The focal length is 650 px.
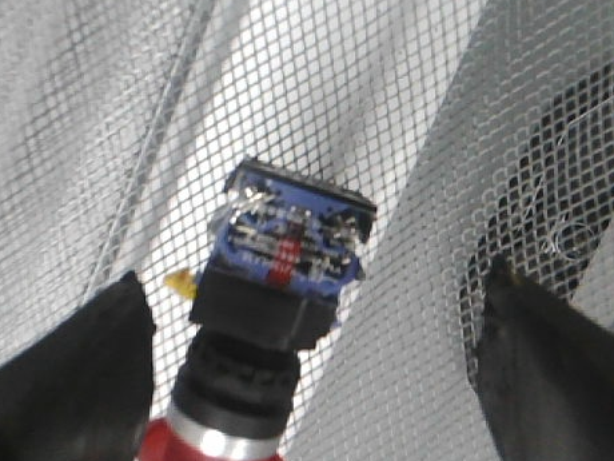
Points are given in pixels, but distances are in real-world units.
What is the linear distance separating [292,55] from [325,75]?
15mm

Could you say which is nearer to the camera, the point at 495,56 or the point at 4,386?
the point at 4,386

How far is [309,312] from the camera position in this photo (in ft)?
0.494

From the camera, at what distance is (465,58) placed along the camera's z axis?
0.829 ft

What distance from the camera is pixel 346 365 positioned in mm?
281

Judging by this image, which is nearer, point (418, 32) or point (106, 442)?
point (106, 442)

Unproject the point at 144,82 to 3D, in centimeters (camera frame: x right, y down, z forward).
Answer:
(-6.5, -6.0, 26.1)

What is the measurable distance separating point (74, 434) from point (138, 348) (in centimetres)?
1.9

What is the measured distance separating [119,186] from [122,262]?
32 mm

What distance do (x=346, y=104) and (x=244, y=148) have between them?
0.045m

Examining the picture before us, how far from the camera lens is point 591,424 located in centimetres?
7.9

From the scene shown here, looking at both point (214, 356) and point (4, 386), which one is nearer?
point (4, 386)

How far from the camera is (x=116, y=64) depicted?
25.8 centimetres

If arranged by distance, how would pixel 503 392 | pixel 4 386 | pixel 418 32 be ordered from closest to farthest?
pixel 4 386
pixel 503 392
pixel 418 32

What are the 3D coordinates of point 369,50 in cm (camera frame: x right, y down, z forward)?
(2.5, -7.1, 25.3)

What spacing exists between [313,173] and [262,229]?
122 millimetres

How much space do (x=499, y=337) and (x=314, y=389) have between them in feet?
0.623

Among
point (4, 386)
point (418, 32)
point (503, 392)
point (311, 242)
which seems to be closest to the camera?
point (4, 386)

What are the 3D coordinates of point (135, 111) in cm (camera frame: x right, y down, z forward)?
(-7.0, -4.8, 26.4)

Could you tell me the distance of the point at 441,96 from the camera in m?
0.257

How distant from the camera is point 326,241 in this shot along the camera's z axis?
14.7cm

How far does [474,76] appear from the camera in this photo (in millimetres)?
255

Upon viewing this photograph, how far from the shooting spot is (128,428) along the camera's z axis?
0.325ft
